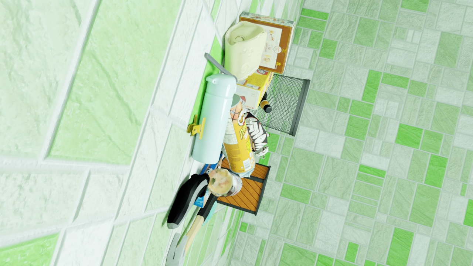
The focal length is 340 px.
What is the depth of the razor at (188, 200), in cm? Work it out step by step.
Opposite edges: (206, 174), (166, 225)
Real size across the view ≈ 14.8 cm
Apparent size = √((206 - 166)² + (225 - 174)²) = 65 px
Depth = focal length × real size / apparent size = 340 × 14.8 / 65 = 77.4 cm
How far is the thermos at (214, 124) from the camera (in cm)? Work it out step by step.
Opposite edges: (222, 74), (205, 163)
Real size across the view ≈ 21.1 cm
Apparent size = √((222 - 205)² + (163 - 74)²) = 91 px
Depth = focal length × real size / apparent size = 340 × 21.1 / 91 = 78.8 cm
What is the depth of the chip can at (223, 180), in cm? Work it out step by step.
Opposite edges: (207, 184), (242, 184)
Real size across the view ≈ 10.0 cm
Apparent size = 242 - 207 = 35 px
Depth = focal length × real size / apparent size = 340 × 10.0 / 35 = 97.1 cm
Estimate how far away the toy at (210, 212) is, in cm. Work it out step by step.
Opposite edges: (215, 201), (202, 225)
Real size across the view ≈ 9.4 cm
Apparent size = √((215 - 202)² + (225 - 201)²) = 27 px
Depth = focal length × real size / apparent size = 340 × 9.4 / 27 = 118.4 cm
